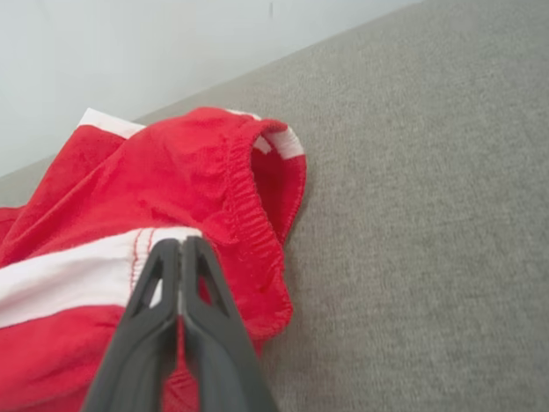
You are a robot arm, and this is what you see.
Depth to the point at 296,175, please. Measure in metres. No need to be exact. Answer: ~0.22 m
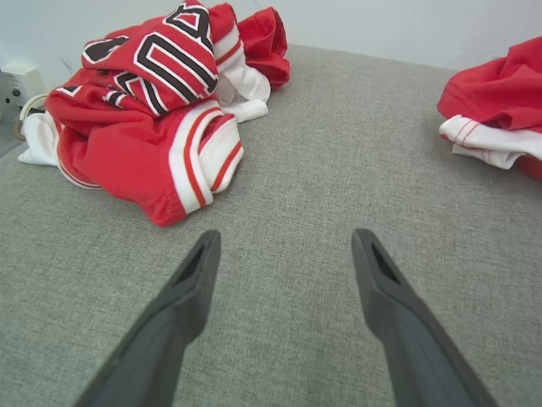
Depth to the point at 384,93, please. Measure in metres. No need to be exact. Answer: ~0.29 m
